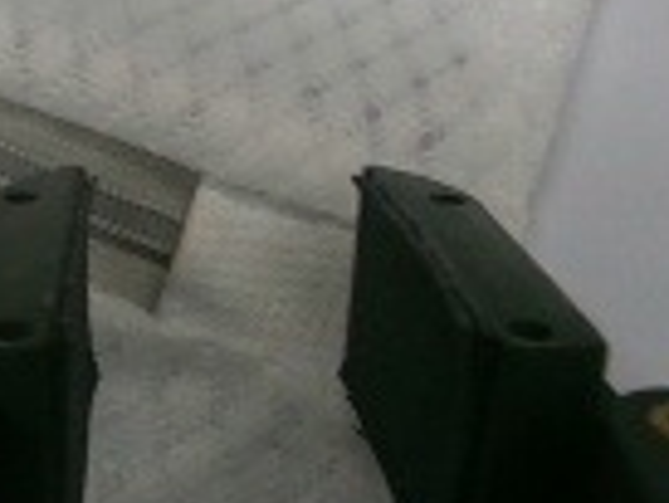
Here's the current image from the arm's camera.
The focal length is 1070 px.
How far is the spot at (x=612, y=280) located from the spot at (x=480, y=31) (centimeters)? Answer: 3.3
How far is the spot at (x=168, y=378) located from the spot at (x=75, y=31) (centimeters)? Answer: 3.9
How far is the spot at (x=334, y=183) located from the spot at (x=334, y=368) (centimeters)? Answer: 1.8
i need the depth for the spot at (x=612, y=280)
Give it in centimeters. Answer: 12.5
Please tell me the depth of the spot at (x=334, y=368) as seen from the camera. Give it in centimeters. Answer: 10.2
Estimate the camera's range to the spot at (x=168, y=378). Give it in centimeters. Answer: 10.1
